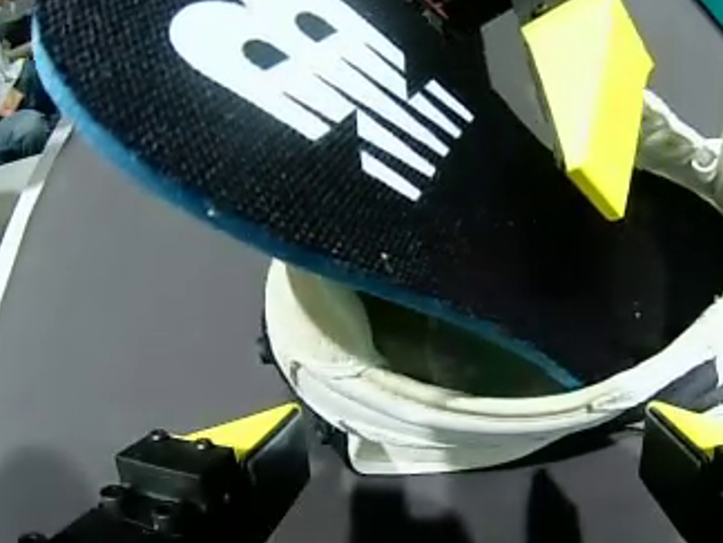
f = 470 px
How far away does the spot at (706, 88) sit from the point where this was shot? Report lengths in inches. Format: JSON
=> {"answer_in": 11.0}
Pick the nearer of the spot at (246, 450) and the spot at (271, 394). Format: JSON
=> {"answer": "spot at (246, 450)"}
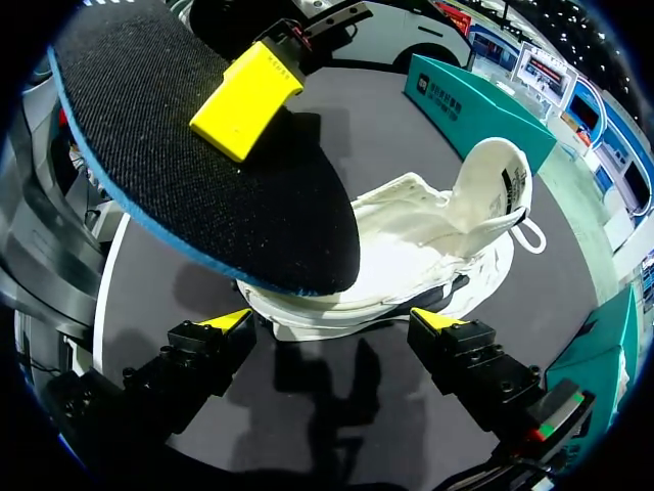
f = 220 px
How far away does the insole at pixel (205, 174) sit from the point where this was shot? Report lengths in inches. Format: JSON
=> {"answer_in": 1.9}
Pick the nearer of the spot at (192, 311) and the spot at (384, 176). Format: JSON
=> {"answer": "spot at (192, 311)"}
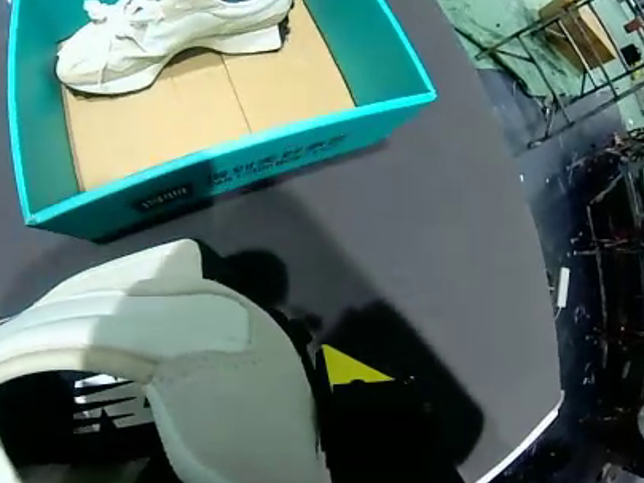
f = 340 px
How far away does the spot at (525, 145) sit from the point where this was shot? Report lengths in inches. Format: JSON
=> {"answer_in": 63.3}
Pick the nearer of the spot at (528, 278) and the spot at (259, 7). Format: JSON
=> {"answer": "spot at (259, 7)"}
